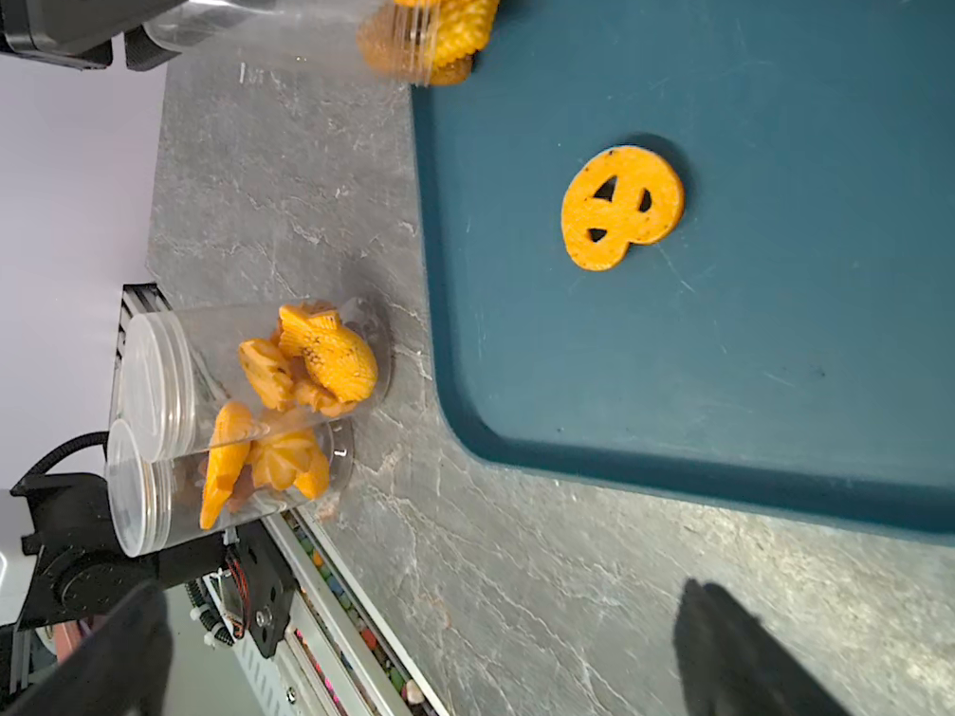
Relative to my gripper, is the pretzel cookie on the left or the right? right
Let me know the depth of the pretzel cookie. approximately 0.229 meters
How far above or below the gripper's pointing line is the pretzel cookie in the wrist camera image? 0.003 meters up
